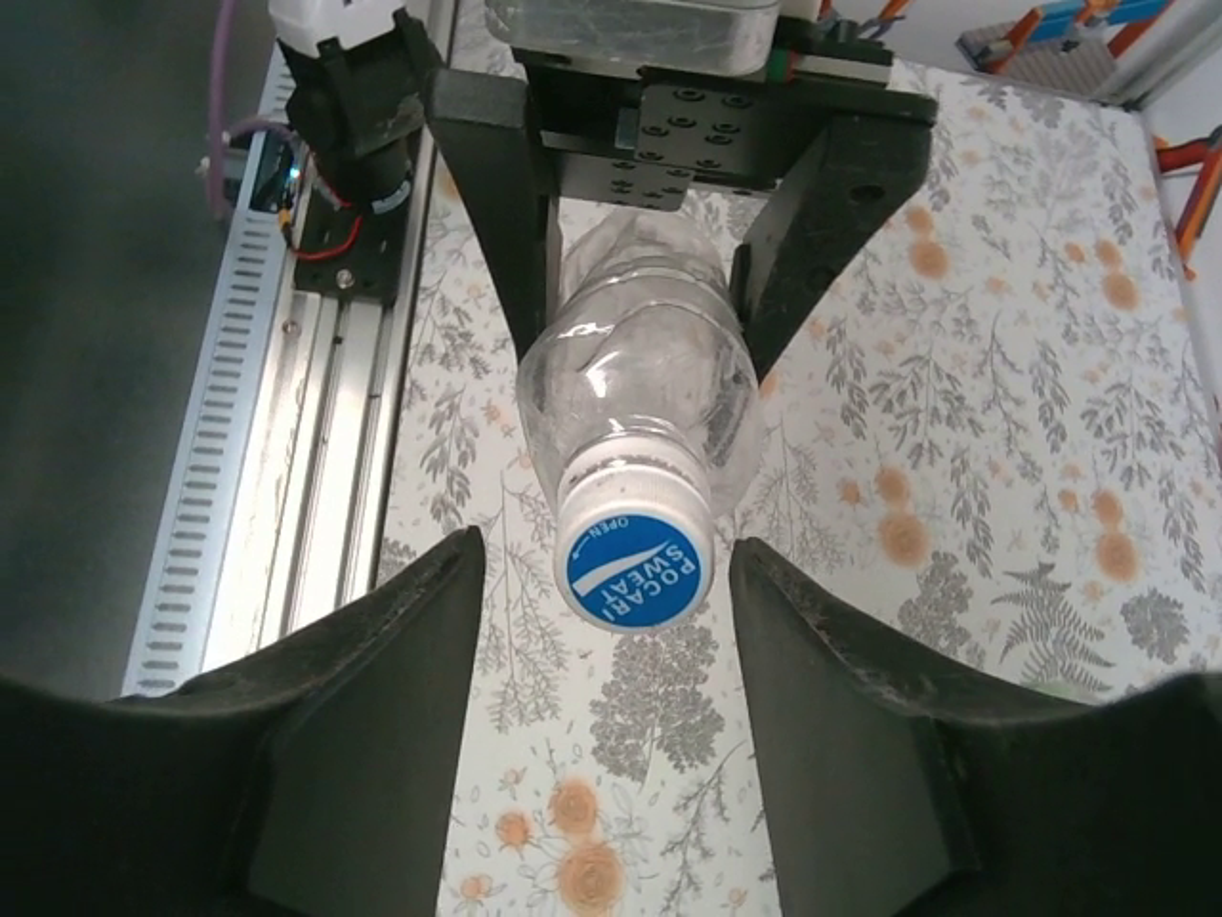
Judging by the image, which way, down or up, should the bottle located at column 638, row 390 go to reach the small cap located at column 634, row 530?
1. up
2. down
2.
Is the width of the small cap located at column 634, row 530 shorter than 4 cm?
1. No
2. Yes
2.
